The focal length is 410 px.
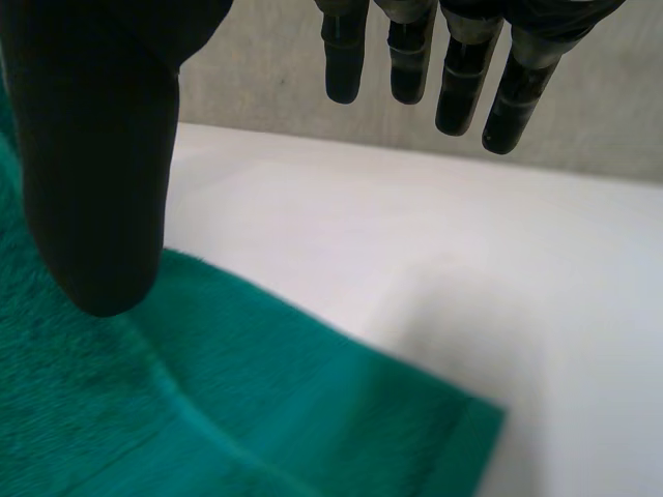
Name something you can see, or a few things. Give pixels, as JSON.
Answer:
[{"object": "towel", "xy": [207, 414]}]

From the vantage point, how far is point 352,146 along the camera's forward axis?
734 mm

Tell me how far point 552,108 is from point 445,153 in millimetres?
165

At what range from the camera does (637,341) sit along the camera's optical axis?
27.1 centimetres

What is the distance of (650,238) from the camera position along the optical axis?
0.410 meters

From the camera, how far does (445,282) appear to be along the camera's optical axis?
33.6 centimetres

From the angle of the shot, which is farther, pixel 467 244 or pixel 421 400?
pixel 467 244

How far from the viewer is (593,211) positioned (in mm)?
471

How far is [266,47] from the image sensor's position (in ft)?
2.454

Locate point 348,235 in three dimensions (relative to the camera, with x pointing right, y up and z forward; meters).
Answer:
(0.021, 0.010, 0.414)

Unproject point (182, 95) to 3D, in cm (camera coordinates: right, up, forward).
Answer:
(-31.8, 32.8, 89.0)

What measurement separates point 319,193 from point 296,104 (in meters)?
0.312

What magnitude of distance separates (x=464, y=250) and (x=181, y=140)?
0.630 metres

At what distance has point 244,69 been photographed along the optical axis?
790mm

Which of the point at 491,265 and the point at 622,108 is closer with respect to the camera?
the point at 491,265

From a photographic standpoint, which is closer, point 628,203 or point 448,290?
point 448,290

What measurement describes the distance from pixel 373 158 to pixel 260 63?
0.987ft

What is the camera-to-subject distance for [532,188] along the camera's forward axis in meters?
0.540
